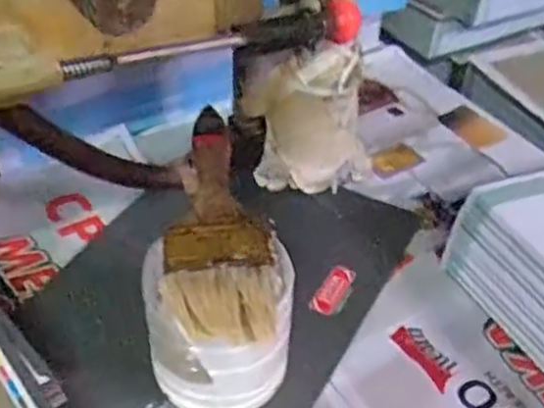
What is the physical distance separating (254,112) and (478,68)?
587mm

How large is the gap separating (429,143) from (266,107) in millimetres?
205

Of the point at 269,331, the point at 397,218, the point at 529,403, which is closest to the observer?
the point at 269,331

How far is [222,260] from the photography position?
0.397 m

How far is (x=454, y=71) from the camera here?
45.63 inches

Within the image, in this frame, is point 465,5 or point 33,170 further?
point 465,5

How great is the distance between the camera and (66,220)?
22.81 inches

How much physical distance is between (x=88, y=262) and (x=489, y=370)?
11.94 inches

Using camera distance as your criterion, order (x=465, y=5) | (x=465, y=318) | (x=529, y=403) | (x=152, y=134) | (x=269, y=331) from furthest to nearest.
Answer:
(x=465, y=5)
(x=152, y=134)
(x=465, y=318)
(x=529, y=403)
(x=269, y=331)

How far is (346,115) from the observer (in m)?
0.526

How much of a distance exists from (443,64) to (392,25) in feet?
0.344

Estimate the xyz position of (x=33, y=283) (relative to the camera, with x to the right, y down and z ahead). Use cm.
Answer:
(-17.5, 5.9, 53.3)

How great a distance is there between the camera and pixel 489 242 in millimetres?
500

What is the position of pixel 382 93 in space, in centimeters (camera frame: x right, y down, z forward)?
(11.6, -11.5, 74.4)

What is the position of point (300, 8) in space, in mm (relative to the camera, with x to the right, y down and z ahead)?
(19, -132, 484)

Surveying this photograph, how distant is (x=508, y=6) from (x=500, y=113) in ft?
0.561

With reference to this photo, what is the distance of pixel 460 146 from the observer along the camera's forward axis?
26.74 inches

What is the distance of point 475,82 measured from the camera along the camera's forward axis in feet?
3.461

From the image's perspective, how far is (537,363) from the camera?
0.483 meters

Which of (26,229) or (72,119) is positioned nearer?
(26,229)

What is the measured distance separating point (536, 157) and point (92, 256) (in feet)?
1.382

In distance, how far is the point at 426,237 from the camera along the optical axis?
0.578 meters

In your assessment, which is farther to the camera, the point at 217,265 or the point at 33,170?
the point at 33,170
